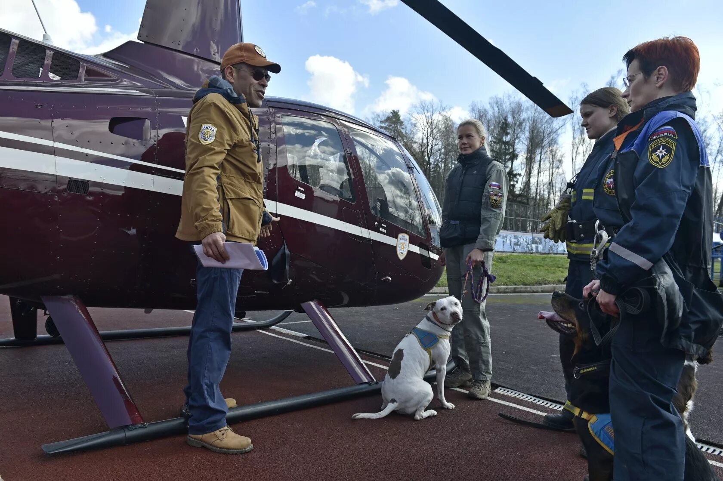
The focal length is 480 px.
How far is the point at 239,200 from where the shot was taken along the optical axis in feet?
9.32

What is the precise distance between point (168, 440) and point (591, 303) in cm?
247

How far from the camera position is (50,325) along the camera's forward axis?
183 inches

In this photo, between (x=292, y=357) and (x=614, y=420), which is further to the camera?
(x=292, y=357)

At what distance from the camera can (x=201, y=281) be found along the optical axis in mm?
2803

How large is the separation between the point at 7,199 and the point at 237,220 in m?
1.26

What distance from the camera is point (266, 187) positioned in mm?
3586

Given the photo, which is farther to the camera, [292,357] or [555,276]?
[555,276]

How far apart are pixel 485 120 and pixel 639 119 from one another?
53.5m

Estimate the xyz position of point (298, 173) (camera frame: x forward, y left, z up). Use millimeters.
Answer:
(3773, 493, 526)

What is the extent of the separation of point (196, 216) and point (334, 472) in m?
1.56

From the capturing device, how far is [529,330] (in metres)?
7.21

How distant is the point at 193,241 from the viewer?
9.42 ft

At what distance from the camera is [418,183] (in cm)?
487

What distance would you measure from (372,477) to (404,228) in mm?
2364

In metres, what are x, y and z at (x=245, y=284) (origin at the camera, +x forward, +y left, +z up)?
(3.60, 0.87, -0.33)

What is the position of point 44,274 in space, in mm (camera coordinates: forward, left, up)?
(2863, 1877, -203)

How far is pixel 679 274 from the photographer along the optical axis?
1.92 meters

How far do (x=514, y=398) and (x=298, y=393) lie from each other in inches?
69.5

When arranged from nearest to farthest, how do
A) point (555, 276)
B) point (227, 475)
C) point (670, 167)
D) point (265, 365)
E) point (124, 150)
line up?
point (670, 167)
point (227, 475)
point (124, 150)
point (265, 365)
point (555, 276)

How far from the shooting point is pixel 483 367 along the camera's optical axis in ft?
13.0

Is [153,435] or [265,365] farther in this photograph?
[265,365]

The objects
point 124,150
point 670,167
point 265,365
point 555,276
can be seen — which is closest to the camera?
point 670,167
